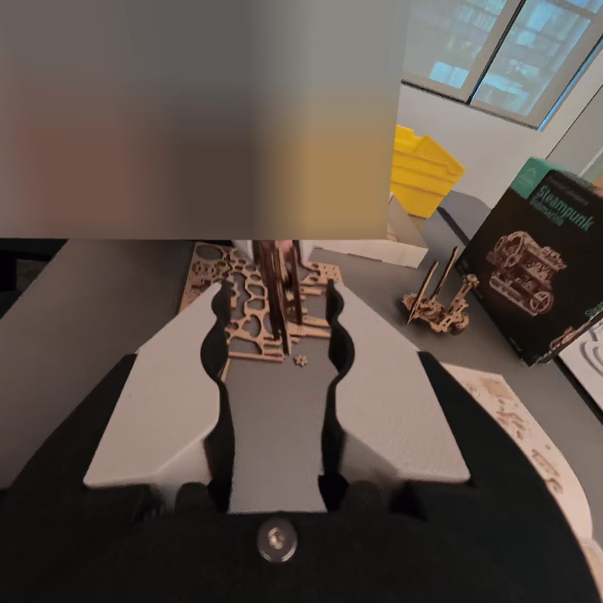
| nearer item, the spot at pixel (x=574, y=279) vs the spot at pixel (x=439, y=85) | The spot at pixel (x=574, y=279). |
| Distance (the spot at pixel (x=527, y=438), the spot at pixel (x=32, y=370)) | 404 millimeters. |
| Distance (the spot at pixel (x=439, y=85), the spot at pixel (x=489, y=4)) | 508 millimeters. |
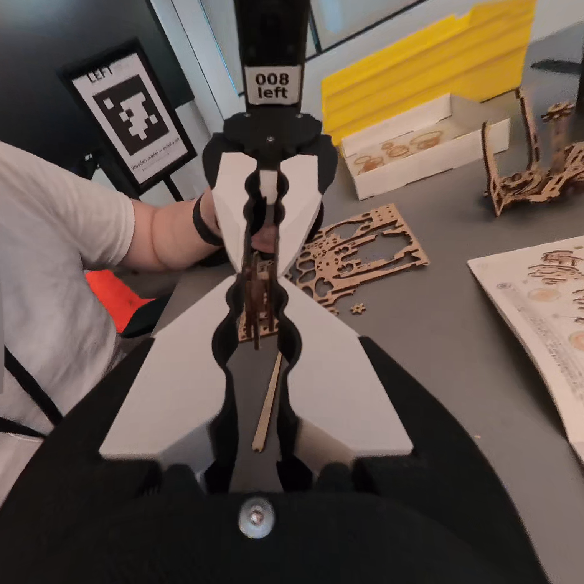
| nearer item, the spot at pixel (x=463, y=253) vs the spot at pixel (x=271, y=48) | The spot at pixel (x=271, y=48). |
| Distance (the spot at pixel (x=463, y=253), the spot at pixel (x=572, y=5)) | 3152 millimeters. |
| Distance (the spot at pixel (x=271, y=48), the spot at pixel (x=197, y=429)) | 235 millimeters. |
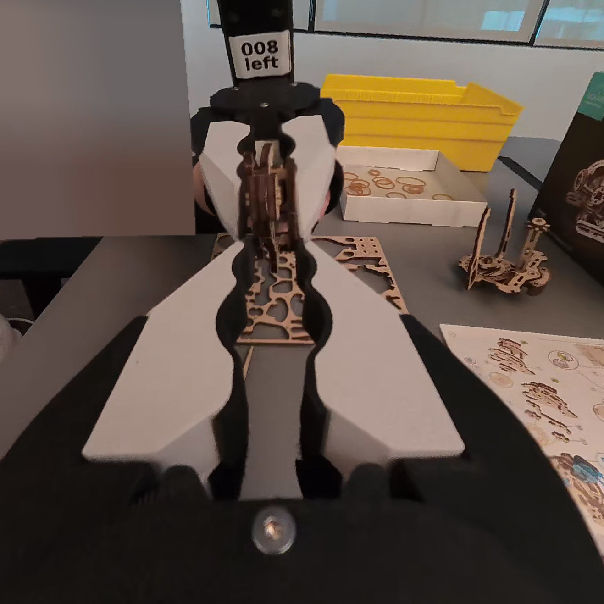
| nearer item, the spot at pixel (x=427, y=58) vs the spot at pixel (x=457, y=100) | The spot at pixel (x=457, y=100). |
| Distance (the spot at pixel (x=594, y=257), the spot at pixel (x=470, y=217)) | 126 millimeters. |
| Distance (the spot at pixel (x=457, y=100), the spot at pixel (x=427, y=58)) | 2303 millimeters. |
